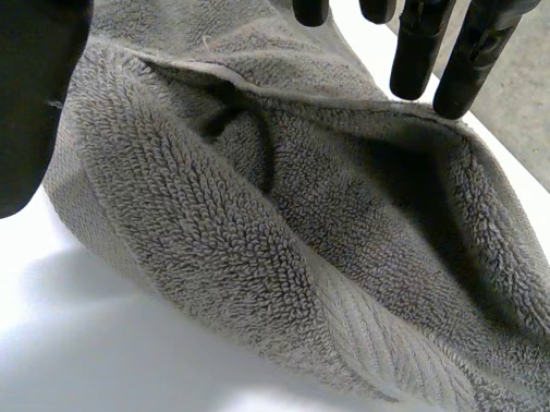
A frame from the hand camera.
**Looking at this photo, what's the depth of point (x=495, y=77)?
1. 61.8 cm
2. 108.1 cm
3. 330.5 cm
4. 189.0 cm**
1.

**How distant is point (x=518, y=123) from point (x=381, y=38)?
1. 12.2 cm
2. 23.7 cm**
2.

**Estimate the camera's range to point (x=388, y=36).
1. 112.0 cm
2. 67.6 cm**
2.

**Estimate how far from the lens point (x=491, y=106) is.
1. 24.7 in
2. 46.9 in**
1.

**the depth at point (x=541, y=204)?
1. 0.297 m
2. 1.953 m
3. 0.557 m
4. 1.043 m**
3.

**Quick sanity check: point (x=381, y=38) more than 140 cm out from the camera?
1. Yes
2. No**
2.

